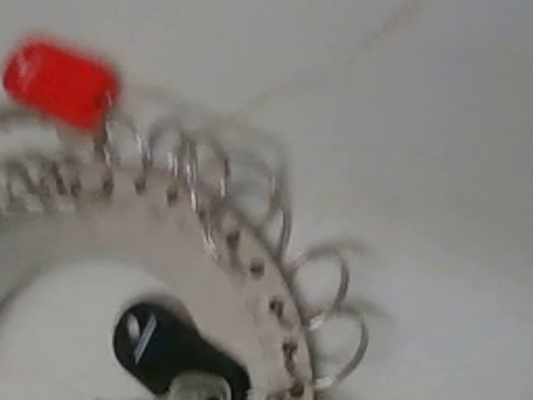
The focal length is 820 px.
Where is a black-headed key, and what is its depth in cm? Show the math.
Position in the image: (161, 351)
Endpoints: (158, 397), (208, 341)
Span in the image = √((208 − 158)² + (397 − 341)²) = 75 px
Real span ≈ 2.1 cm
Depth = focal length × real span ÷ span in the image = 820 × 2.1 ÷ 75 = 23.0 cm
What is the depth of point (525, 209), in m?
0.192
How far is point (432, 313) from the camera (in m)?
0.199
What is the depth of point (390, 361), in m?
0.202
